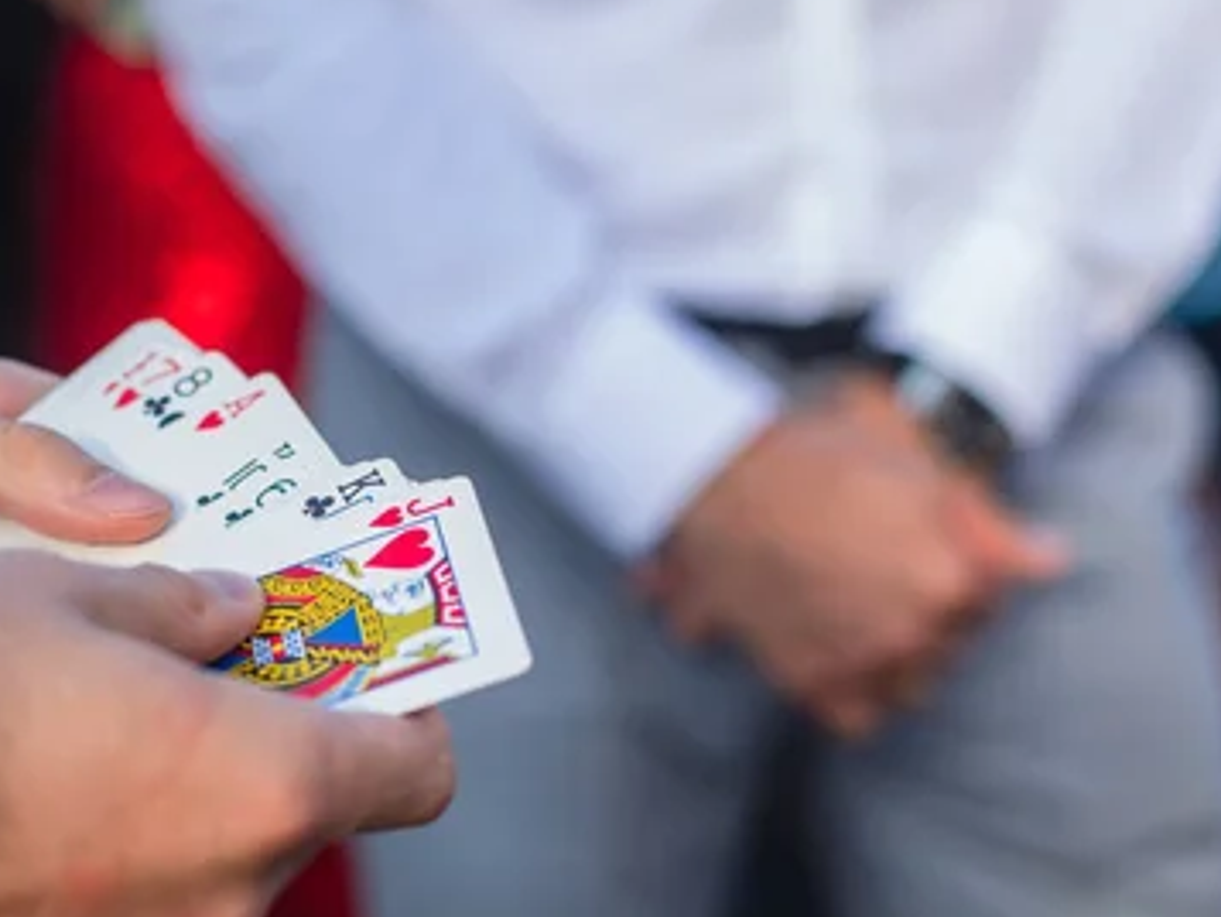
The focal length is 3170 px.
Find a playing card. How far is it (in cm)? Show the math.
Location: (388, 610)
Endpoints: (220, 662), (504, 576)
Size in the image = sqrt((504 - 220)**2 + (662 - 576)**2) = 297 px
Physical size ~ 5.3 cm
Distance from the camera = focal length * physical size / size in the image = 3170 * 5.3 / 297 = 56.6 cm
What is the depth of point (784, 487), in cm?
84.8
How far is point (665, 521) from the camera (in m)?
0.854
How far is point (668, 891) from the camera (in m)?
0.918
